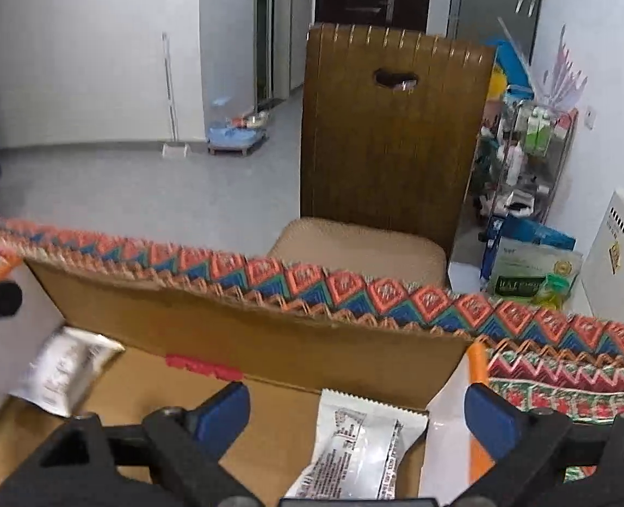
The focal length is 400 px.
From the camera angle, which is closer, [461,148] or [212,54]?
[461,148]

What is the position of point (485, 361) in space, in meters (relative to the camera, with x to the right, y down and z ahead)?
(0.081, 0.050, 0.173)

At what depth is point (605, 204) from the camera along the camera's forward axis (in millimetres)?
1014

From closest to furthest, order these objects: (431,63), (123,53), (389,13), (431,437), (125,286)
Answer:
(431,437) < (125,286) < (431,63) < (123,53) < (389,13)

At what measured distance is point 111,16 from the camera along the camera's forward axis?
2.160 m

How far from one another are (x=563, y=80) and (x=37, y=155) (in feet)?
12.885

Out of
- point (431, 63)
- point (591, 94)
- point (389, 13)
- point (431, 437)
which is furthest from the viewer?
point (389, 13)

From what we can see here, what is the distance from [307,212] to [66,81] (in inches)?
110.15

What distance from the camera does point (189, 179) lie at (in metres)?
2.275

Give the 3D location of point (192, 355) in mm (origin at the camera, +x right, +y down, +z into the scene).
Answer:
(-80, 65, 253)

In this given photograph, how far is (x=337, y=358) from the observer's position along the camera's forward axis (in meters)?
0.218

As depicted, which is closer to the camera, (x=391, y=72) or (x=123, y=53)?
(x=391, y=72)

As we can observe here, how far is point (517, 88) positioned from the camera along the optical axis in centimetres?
174.9

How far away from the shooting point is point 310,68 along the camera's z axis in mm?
801

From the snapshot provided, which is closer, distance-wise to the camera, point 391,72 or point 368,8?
point 391,72

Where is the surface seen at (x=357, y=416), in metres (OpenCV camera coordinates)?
(0.024, 0.089, 0.208)

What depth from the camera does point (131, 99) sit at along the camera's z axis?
249.5 cm

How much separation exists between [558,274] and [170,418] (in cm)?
138.7

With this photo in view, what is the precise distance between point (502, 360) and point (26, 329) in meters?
0.359

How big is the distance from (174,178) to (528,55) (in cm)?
230.6

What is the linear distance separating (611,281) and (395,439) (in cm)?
104.7

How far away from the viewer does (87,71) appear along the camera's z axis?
2436 mm

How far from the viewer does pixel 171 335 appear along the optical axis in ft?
0.811
